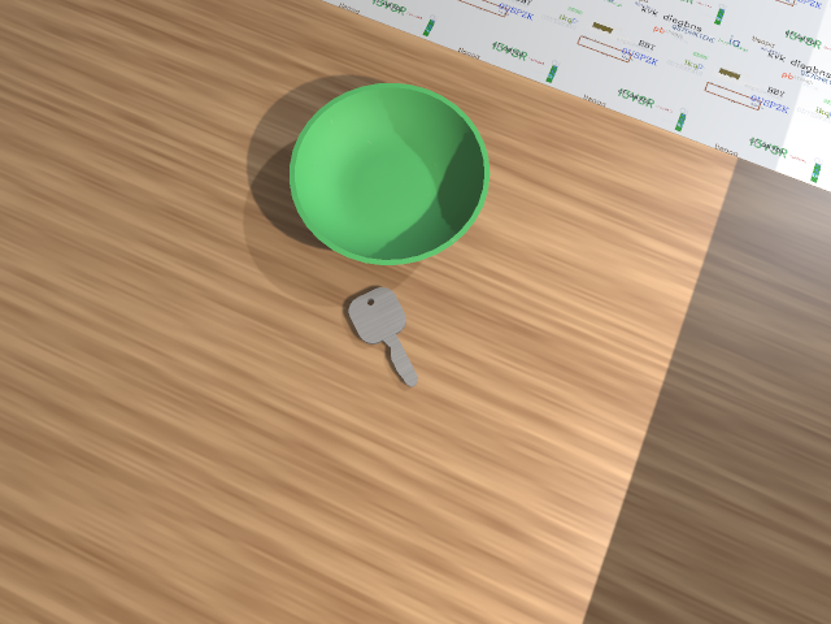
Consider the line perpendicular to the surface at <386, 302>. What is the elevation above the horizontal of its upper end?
about 90 degrees

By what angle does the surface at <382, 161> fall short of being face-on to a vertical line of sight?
about 0 degrees

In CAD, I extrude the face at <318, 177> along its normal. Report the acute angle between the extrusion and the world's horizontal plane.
about 50 degrees

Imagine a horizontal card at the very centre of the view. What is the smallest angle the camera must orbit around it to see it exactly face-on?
about 14 degrees

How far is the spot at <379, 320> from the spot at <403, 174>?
about 9 centimetres

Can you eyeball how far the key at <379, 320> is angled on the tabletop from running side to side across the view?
about 63 degrees

